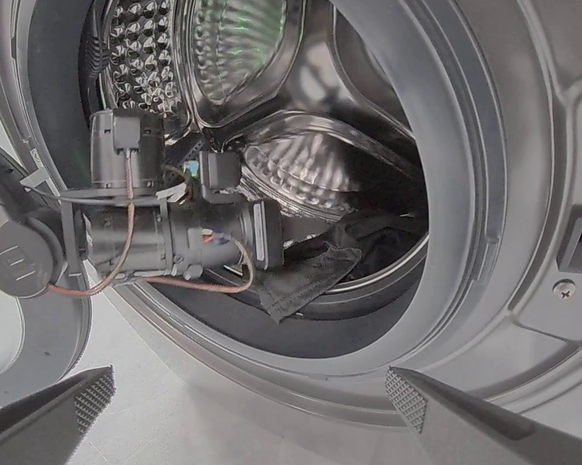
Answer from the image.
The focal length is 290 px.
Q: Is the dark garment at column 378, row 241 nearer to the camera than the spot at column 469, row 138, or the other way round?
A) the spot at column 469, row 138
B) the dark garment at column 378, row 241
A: A
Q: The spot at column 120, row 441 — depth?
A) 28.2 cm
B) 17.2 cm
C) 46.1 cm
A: C
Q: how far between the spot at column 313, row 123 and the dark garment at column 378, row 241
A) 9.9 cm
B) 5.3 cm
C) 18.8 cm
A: C
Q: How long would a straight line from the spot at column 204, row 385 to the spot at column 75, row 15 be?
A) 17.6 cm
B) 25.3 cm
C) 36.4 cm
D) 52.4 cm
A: D
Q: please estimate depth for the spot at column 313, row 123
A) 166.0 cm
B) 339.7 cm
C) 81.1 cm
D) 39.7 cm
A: D
